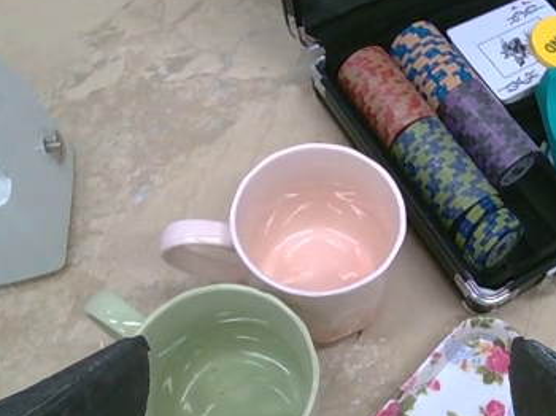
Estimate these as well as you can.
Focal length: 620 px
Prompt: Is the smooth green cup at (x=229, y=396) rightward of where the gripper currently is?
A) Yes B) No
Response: B)

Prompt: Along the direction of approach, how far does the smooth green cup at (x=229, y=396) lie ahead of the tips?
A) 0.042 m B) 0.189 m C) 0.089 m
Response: C)

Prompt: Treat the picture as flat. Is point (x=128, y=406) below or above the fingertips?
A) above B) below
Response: B)

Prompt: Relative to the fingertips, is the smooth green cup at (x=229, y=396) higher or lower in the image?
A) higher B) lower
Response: B)

